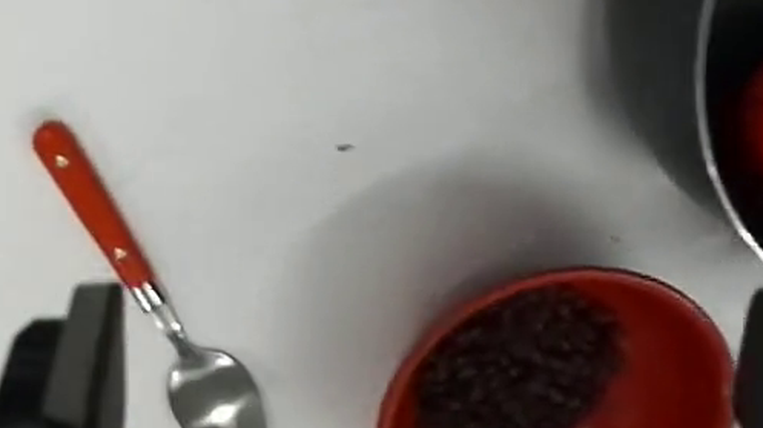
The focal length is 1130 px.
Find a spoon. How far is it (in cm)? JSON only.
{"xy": [211, 385], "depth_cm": 53.0}
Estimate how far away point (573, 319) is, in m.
0.528
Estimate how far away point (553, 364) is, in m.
0.535
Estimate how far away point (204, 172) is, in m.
0.494
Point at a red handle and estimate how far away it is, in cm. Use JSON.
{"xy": [62, 155], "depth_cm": 47.7}
